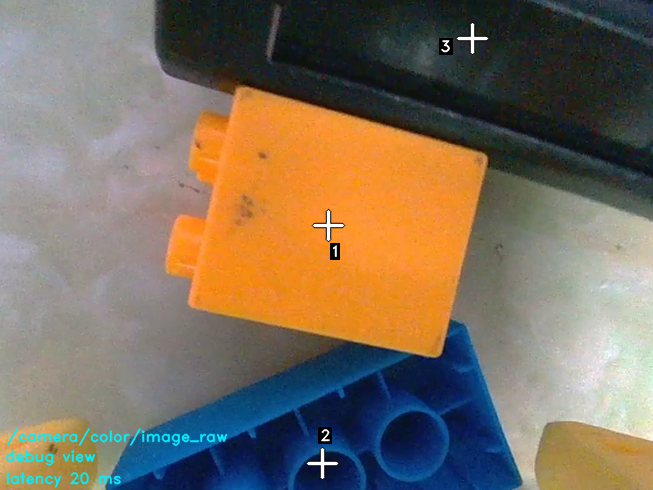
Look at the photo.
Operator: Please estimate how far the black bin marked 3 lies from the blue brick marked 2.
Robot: 68 millimetres
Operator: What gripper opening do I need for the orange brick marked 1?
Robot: 38 millimetres
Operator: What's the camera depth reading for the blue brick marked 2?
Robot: 82 millimetres
